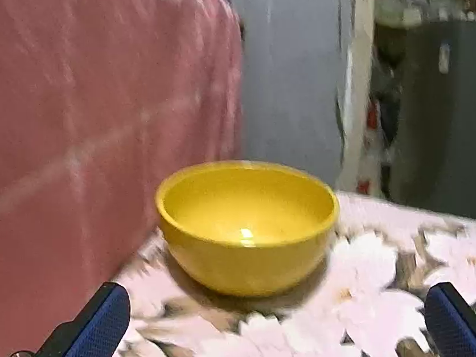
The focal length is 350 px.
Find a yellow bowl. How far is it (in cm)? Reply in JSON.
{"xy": [244, 227], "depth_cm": 32.0}
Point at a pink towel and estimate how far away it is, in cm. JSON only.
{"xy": [13, 85], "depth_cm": 12.1}
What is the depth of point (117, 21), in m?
0.195
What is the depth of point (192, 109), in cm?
36.2
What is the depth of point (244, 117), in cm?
67.9
